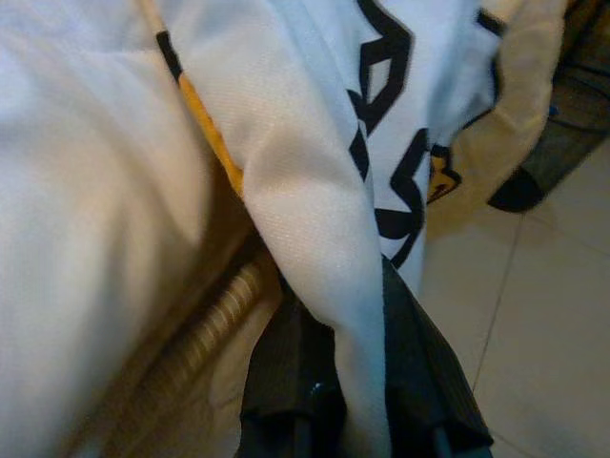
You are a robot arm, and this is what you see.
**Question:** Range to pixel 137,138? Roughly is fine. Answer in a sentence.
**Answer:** Pixel 137,138 lies at roughly 9 centimeters from the camera.

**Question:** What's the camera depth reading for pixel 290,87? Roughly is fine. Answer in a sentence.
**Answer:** From where the picture was taken, pixel 290,87 is about 6 centimeters away.

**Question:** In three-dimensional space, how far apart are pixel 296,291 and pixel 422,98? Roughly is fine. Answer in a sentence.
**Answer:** The real-world distance between pixel 296,291 and pixel 422,98 is approximately 8 centimeters.

